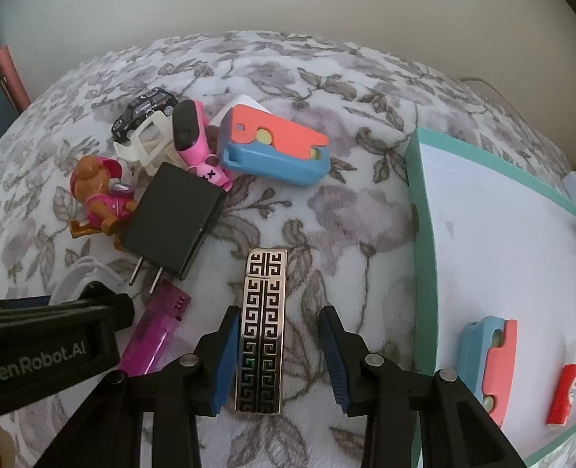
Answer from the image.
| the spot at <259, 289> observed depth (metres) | 0.115 |
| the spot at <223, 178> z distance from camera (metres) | 0.146 |
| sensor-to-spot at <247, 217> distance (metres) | 0.151 |
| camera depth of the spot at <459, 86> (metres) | 0.274 |
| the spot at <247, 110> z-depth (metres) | 0.126 |
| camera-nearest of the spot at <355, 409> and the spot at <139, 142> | spot at <355, 409> |
